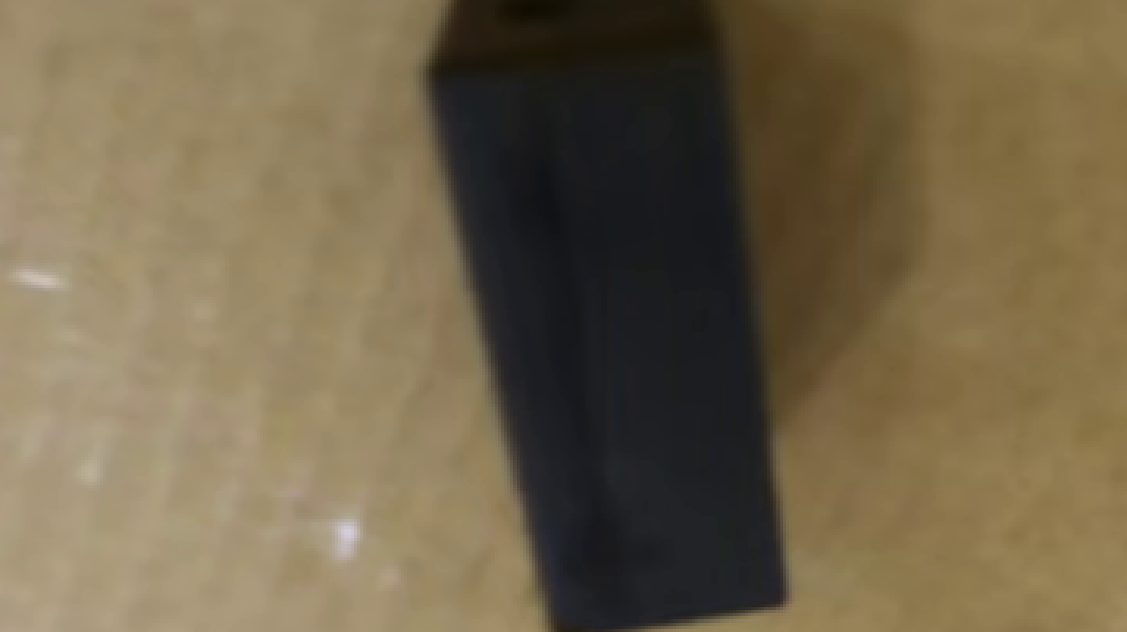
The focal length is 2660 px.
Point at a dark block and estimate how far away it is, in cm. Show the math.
Position in the image: (577, 82)
Endpoints: (479, 317), (748, 273)
Size in pixels = sqrt((748 - 479)^2 + (317 - 273)^2) = 273 px
Actual size: about 1.4 cm
Distance from the camera = focal length * actual size / size in pixels = 2660 * 1.4 / 273 = 13.6 cm
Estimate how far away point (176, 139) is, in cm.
15.4
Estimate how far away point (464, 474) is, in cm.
16.8
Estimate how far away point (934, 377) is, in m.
0.166
